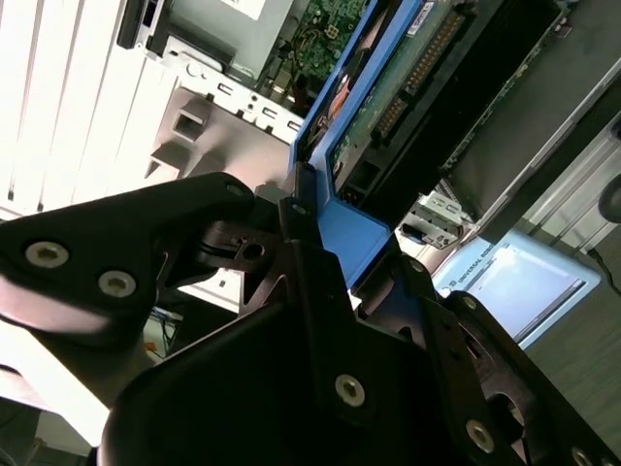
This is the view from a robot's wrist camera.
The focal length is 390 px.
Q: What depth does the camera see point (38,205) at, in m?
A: 0.541m from the camera.
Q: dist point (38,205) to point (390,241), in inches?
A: Close to 22.8in.
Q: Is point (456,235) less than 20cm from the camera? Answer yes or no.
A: no
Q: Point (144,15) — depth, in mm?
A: Depth: 270mm.
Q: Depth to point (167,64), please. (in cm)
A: It's 28.3cm away.
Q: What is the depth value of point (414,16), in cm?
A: Estimated at 13.7cm.
